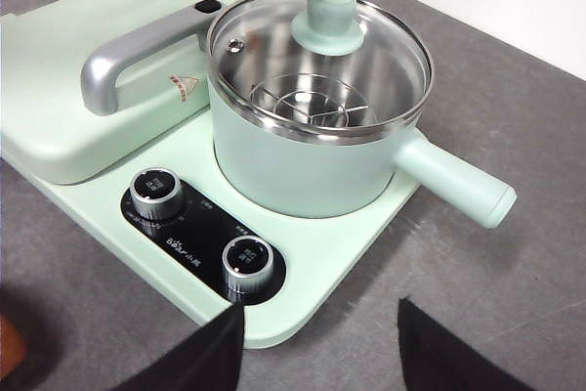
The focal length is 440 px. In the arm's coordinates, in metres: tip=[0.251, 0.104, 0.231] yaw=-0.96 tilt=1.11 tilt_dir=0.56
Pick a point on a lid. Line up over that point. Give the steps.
Lid: at (276, 68)
Going straight down, the gripper lands: below the image
Error right in the image ≈ -0.028 m
Error up in the image ≈ 0.254 m
Image right, in the arm's axes = (cos(yaw), sin(yaw)) = (cos(-0.96), sin(-0.96)) = (0.574, -0.819)
Image up, in the arm's axes = (-sin(yaw), cos(yaw)) = (0.819, 0.574)
Move = error right · image right + error up · image up = -0.028 · (0.574, -0.819) + 0.254 · (0.819, 0.574) = (0.192, 0.169) m
Goal = tip + move = (0.251, 0.104) + (0.192, 0.169) = (0.443, 0.273) m
Distance to move = √(0.192² + 0.169²) = 0.256 m
Lined up to begin with (within 0.02 m)? 0.256 ≥ 0.02, so no
